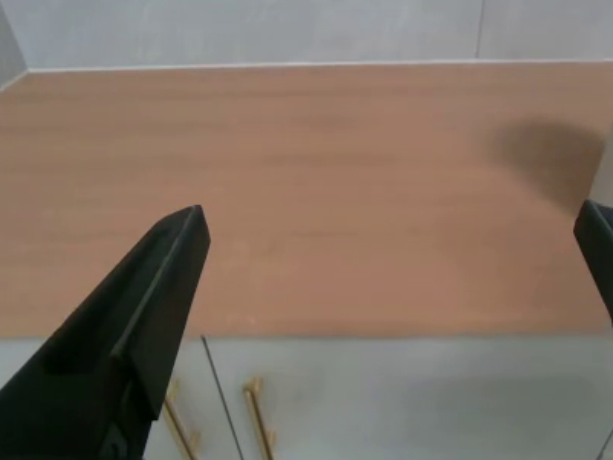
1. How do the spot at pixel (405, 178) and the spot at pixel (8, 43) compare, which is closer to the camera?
the spot at pixel (405, 178)
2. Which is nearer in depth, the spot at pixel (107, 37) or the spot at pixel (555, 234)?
the spot at pixel (555, 234)
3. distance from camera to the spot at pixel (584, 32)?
79.2cm
